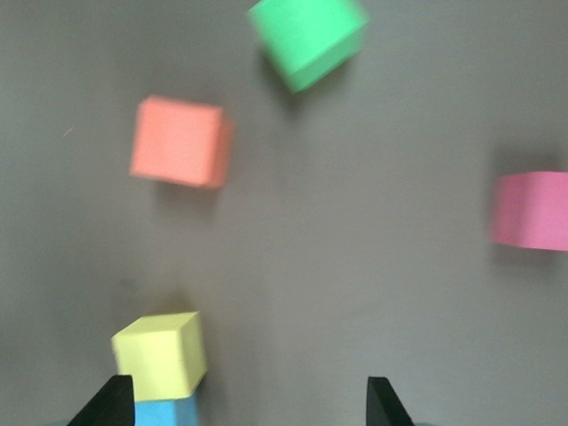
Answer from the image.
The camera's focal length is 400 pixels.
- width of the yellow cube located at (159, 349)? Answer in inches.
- 3.2 in.
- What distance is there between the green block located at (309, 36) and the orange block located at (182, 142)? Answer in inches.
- 5.0 in.
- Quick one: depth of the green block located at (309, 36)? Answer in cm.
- 30.2 cm.
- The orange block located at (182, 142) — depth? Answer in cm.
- 32.0 cm.
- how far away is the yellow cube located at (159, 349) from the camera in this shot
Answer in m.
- 0.342 m.
